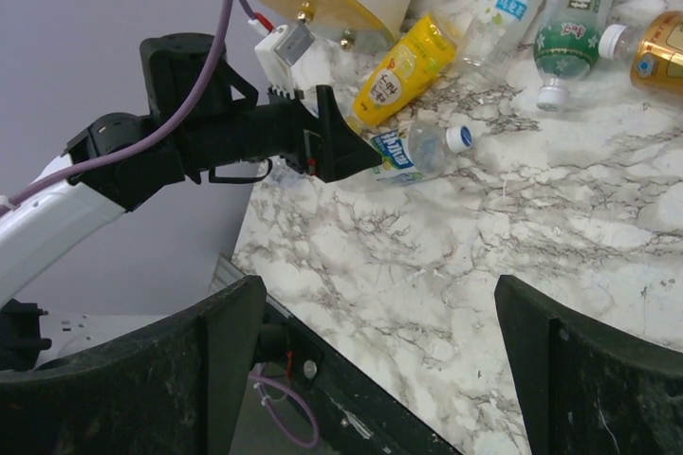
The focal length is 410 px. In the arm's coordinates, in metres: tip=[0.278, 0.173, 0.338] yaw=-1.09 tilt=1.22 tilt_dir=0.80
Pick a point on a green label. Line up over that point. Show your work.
Green label: at (568, 38)
Spot straight below the gripper: (607, 304)
Gap right in the picture ≈ 0.011 m, ignoring height (the point only appears left of the landing spot because of the viewpoint)
Gap up in the picture ≈ 0.247 m
Picture right, in the arm's axes = (cos(yaw), sin(yaw)) = (cos(-1.09), sin(-1.09)) = (0.462, -0.887)
Picture up, in the arm's axes = (-sin(yaw), cos(yaw)) = (0.887, 0.462)
Move = gap right · picture right + gap up · picture up = 0.011 · (0.462, -0.887) + 0.247 · (0.887, 0.462) = (0.224, 0.104) m
Goal = tip + move = (0.278, 0.173) + (0.224, 0.104) = (0.502, 0.277) m
Distance to move = √(0.224² + 0.104²) = 0.247 m
Lined up to begin with (within 0.02 m)? 0.247 ≥ 0.02, so no
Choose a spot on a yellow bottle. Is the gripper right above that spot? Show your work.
Yellow bottle: at (419, 56)
Spot straight below the gripper: (607, 304)
Gap right in the picture ≈ -0.162 m
Gap up in the picture ≈ 0.307 m
Picture right, in the arm's axes = (cos(yaw), sin(yaw)) = (cos(-1.09), sin(-1.09)) = (0.462, -0.887)
Picture up, in the arm's axes = (-sin(yaw), cos(yaw)) = (0.887, 0.462)
Move = gap right · picture right + gap up · picture up = -0.162 · (0.462, -0.887) + 0.307 · (0.887, 0.462) = (0.197, 0.286) m
Goal = tip + move = (0.278, 0.173) + (0.197, 0.286) = (0.475, 0.459) m
Distance to move = √(0.197² + 0.286²) = 0.347 m
Lined up (within 0.02 m)? 0.347 ≥ 0.02, so no
